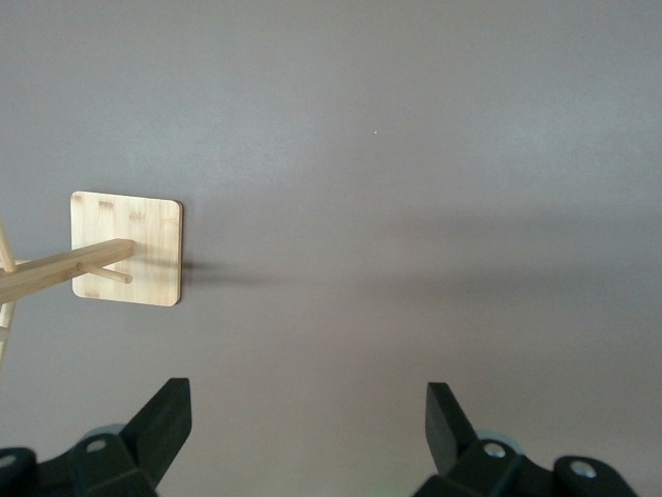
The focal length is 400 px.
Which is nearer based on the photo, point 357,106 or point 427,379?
point 357,106

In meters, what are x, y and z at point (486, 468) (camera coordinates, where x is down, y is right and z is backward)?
(0.054, 0.038, -0.100)

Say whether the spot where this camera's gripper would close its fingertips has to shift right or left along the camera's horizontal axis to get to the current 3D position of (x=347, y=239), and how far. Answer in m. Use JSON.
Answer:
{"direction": "right", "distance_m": 0.029}

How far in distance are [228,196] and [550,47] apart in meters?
0.495

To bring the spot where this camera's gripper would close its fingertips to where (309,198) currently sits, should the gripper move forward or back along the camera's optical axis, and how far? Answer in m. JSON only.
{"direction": "forward", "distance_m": 0.421}

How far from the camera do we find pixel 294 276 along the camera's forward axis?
0.605m

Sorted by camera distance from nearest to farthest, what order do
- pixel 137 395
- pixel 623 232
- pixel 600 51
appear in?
pixel 600 51, pixel 623 232, pixel 137 395

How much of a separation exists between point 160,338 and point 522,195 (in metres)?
0.590

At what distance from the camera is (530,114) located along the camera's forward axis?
1.836 ft

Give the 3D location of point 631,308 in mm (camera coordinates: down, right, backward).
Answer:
(84, 453, -606)

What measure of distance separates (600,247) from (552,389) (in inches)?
9.16

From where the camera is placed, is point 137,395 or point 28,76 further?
point 137,395

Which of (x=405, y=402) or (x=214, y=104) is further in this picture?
(x=405, y=402)

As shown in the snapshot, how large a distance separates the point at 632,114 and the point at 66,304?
2.893 feet

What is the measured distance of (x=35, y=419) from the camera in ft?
2.147

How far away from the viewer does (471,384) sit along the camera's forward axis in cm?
63.0

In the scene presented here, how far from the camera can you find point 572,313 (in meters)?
0.608

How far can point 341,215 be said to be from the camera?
1.931 ft

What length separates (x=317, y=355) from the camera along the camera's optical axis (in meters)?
0.627

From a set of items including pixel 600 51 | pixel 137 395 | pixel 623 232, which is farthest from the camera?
pixel 137 395

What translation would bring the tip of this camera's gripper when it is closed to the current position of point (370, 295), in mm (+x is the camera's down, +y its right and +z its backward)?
(2, 66, -444)

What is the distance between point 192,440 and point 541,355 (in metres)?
0.577

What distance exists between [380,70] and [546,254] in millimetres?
360

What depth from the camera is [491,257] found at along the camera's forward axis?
59.5cm

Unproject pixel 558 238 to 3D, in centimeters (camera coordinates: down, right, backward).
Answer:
(-2.1, 33.1, -58.9)

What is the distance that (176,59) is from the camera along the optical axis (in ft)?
1.818

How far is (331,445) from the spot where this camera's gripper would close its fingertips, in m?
0.550
